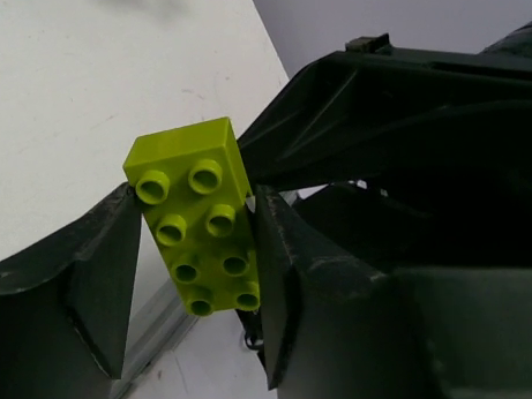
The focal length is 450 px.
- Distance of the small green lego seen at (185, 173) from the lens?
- ~13.4 centimeters.
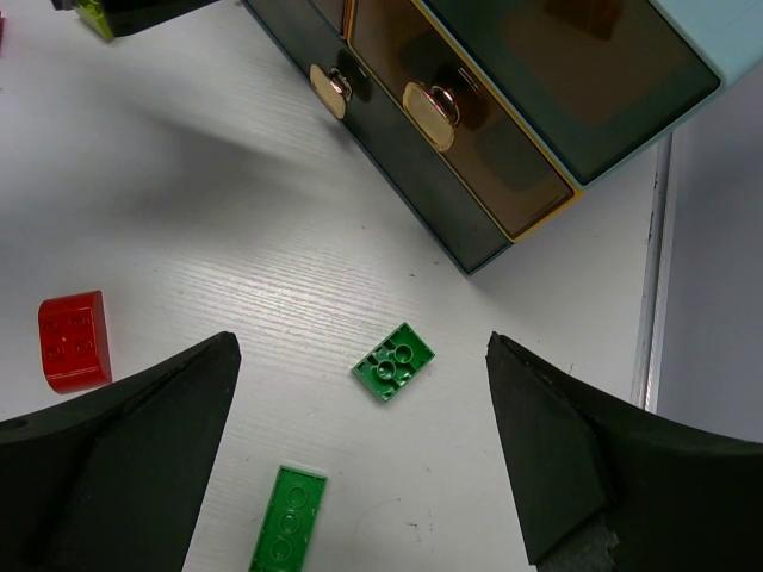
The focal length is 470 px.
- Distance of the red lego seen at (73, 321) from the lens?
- ~29.1 centimeters.
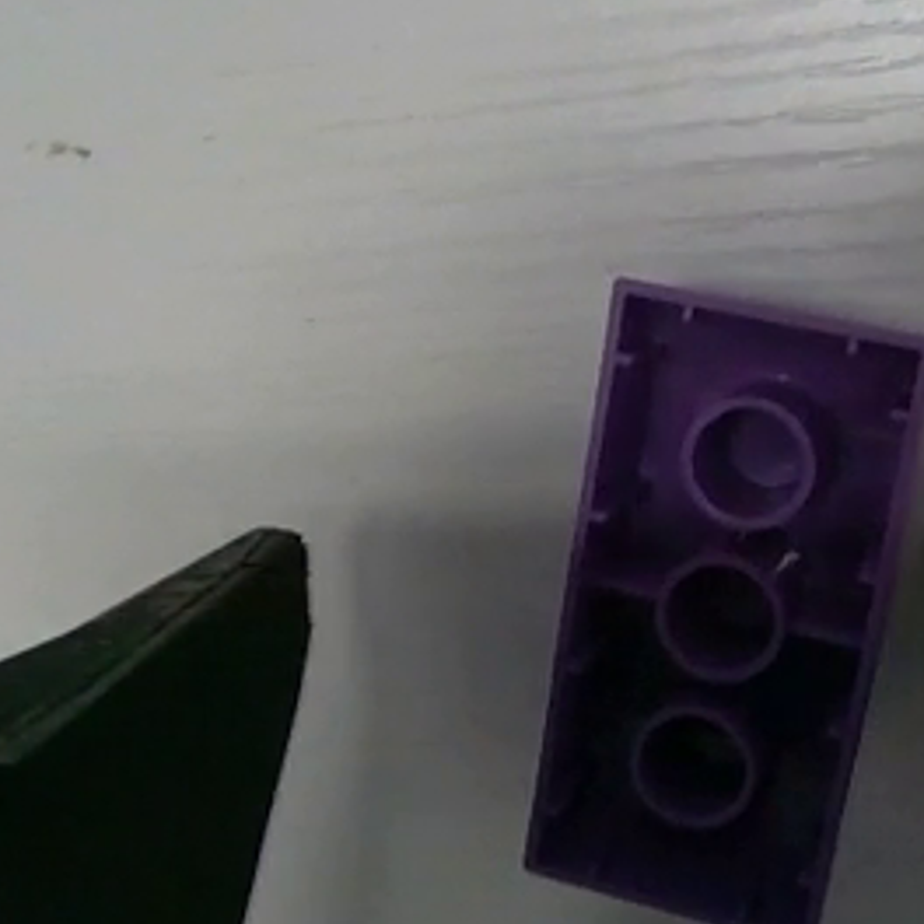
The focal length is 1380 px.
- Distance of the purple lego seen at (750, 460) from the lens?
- ~14.7 centimeters.
